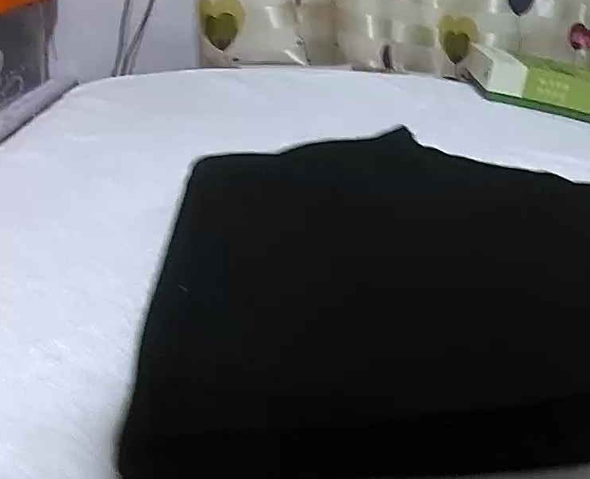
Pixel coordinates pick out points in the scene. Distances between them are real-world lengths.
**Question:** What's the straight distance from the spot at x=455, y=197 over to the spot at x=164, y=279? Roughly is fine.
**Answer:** Straight line: 0.15 meters.

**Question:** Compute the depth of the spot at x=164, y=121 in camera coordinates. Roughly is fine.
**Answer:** Approximately 0.40 meters.

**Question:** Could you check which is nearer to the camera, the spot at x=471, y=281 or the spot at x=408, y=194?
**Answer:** The spot at x=471, y=281 is nearer.

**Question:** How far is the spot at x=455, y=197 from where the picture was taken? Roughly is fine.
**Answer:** Roughly 0.25 meters from the viewpoint.

